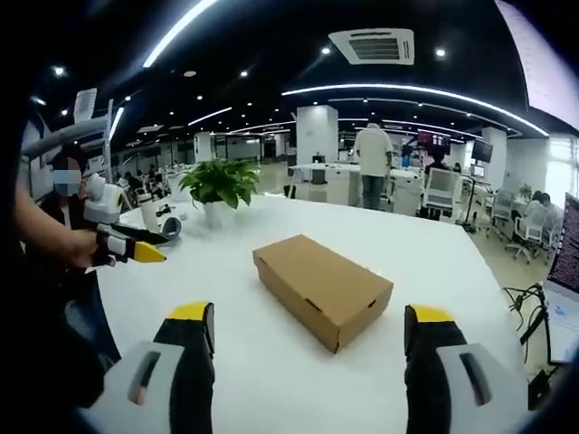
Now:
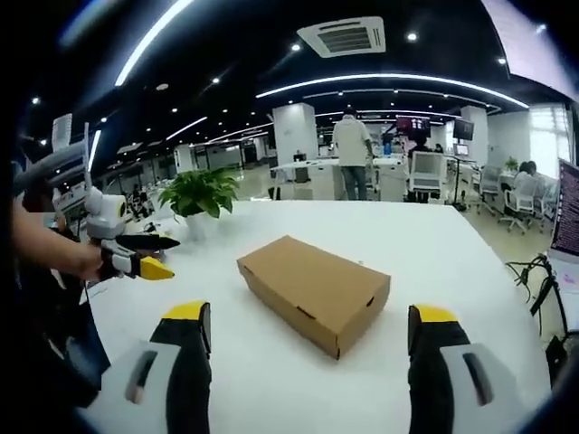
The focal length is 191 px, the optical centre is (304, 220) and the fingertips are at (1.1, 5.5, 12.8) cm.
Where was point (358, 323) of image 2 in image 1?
[359, 322]
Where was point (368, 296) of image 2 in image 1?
[370, 298]
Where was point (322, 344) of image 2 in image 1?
[323, 338]
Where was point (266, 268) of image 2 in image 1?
[280, 261]
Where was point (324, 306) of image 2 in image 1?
[330, 301]
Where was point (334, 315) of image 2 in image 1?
[339, 310]
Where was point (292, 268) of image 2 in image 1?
[305, 265]
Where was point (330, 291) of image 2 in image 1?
[337, 289]
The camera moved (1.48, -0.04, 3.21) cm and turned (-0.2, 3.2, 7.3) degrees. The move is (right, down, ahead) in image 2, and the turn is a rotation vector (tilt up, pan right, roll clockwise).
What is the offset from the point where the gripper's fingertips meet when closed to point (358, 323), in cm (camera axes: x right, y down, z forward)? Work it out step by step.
Match in image 1: (359, 322)
Lens distortion: too large to triangulate
Depth ≈ 25.2 cm
Right of the camera ≈ 8.3 cm
Down from the camera ≈ 15.7 cm
Offset = (right, down, depth) − fingertips = (8.3, 15.7, 25.2) − (1.1, 5.5, 12.8) = (7.2, 10.2, 12.4) cm
Would closing now pinch that exact spot? no
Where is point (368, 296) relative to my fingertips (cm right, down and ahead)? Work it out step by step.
Match in image 1: (370, 298)
Lens distortion: small
Without the rotation = (370, 298) rotated by (0.2, -3.2, -7.3) degrees = (367, 288)
Parallax in y = 288 − 296 = -8 px, too small to triangulate
Depth ≈ 26.8 cm
Right of the camera ≈ 10.0 cm
Down from the camera ≈ 11.8 cm
Offset = (right, down, depth) − fingertips = (10.0, 11.8, 26.8) − (1.1, 5.5, 12.8) = (8.9, 6.3, 14.0) cm
Would closing now pinch that exact spot? no
